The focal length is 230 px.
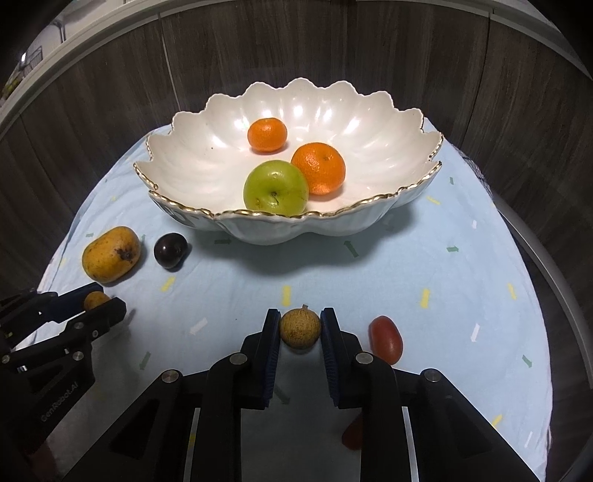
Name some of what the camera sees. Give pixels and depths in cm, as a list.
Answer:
- blue cloth (426, 260): 15.9 cm
- scalloped white bowl (193, 148): 22.6 cm
- small tan round fruit (299, 328): 10.7 cm

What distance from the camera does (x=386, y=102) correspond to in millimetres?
217

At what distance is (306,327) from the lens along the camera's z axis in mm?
108

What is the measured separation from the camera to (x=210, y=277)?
0.520 feet

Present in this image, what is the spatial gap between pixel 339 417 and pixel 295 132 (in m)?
0.301

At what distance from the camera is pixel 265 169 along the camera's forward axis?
147 millimetres

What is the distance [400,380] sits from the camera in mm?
67

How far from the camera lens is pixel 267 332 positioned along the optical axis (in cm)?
9.6

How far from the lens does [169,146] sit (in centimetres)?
19.3

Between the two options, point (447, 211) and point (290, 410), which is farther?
point (447, 211)

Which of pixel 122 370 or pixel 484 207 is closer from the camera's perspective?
pixel 122 370

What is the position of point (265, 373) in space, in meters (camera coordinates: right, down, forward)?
(-0.012, 0.042, 0.073)

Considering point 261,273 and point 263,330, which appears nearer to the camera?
point 263,330

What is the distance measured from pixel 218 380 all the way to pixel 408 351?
0.366 feet

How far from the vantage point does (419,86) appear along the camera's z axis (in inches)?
12.50

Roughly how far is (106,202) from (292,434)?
12.99 inches

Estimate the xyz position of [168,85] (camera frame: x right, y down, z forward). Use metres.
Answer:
(-0.283, -0.364, 0.324)

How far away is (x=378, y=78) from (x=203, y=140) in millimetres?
439
